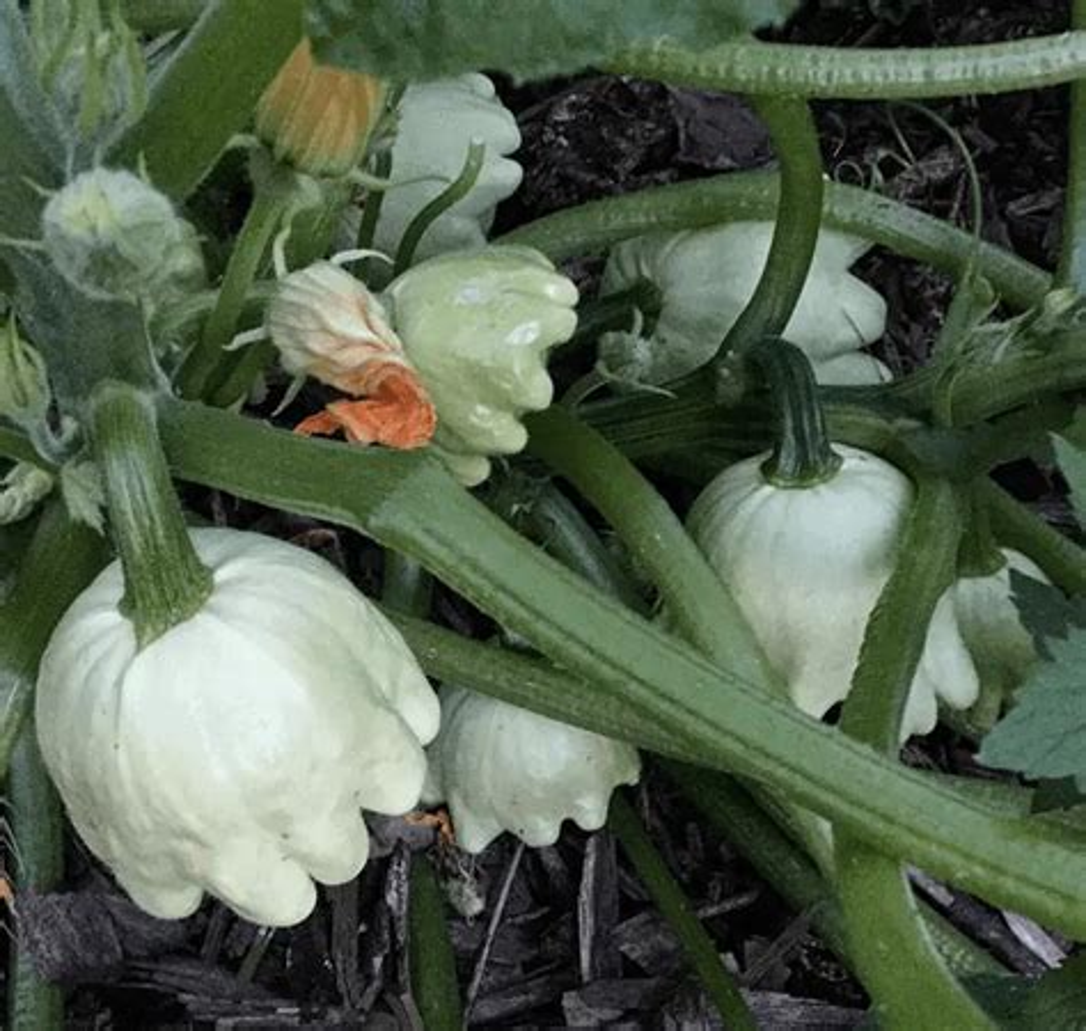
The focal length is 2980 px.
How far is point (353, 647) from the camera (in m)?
0.833
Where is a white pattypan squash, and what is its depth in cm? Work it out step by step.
Location: (234, 732)
Endpoints: (56, 777), (427, 686)
Size in pixels = sqrt((427 - 56)^2 + (777 - 686)^2) = 382 px
Real size ≈ 10.5 cm
Depth = focal length * real size / size in pixels = 2980 * 10.5 / 382 = 81.9 cm
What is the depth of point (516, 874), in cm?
113.9
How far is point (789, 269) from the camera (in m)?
1.000
